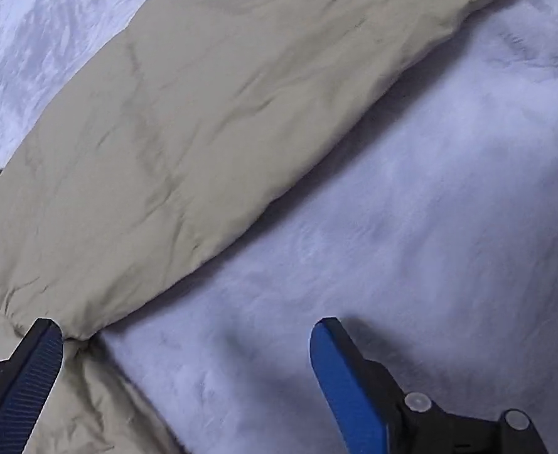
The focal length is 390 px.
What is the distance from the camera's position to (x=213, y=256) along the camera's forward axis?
0.506ft

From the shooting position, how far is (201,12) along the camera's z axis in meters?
0.176

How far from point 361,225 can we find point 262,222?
1.61 inches

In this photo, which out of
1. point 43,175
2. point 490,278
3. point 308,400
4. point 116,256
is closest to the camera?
point 490,278

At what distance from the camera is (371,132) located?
141mm

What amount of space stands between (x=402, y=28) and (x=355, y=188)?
0.064m

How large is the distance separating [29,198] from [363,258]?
0.205 meters

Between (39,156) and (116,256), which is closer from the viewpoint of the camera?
(116,256)

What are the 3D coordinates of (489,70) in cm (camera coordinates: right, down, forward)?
(7.9, -5.4, 11.7)

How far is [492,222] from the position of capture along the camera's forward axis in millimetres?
116

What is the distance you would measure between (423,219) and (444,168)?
1.9 cm

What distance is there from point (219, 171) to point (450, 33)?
10.6cm

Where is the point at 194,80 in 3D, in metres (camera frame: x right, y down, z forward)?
(-0.037, -0.068, 0.166)

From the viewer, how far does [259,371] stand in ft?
0.488

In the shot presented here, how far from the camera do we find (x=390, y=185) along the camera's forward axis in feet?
0.443

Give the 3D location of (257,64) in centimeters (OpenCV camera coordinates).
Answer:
(-0.6, -6.8, 15.2)

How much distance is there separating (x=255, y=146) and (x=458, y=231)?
0.081m

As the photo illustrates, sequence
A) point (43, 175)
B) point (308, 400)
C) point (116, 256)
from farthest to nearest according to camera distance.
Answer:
point (43, 175) → point (116, 256) → point (308, 400)

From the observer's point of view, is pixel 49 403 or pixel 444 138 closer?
pixel 444 138

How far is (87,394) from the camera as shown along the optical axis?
16.5 centimetres

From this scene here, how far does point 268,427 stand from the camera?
141mm

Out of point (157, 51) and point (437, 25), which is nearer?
point (437, 25)

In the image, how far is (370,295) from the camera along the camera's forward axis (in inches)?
5.30
